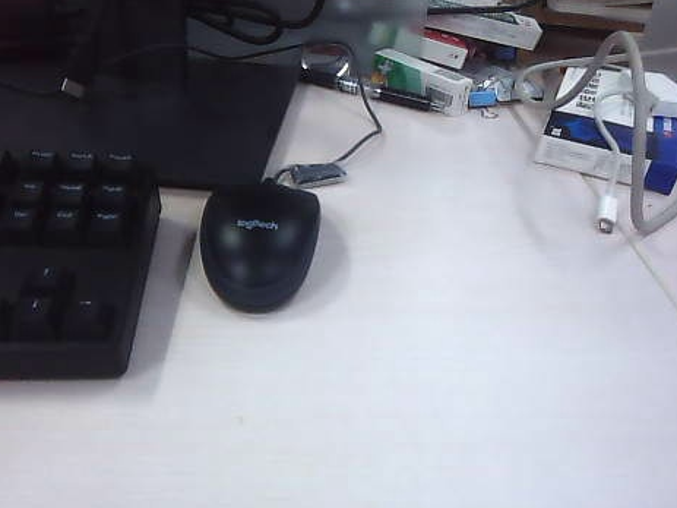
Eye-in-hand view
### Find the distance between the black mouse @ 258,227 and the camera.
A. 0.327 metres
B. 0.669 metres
A. 0.327 metres

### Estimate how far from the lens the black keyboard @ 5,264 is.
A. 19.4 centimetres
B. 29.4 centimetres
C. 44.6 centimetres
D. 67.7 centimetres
B. 29.4 centimetres

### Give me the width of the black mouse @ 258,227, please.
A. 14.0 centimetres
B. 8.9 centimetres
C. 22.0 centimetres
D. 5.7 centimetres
D. 5.7 centimetres

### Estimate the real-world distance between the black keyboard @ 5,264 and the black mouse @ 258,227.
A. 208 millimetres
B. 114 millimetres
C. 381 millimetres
B. 114 millimetres

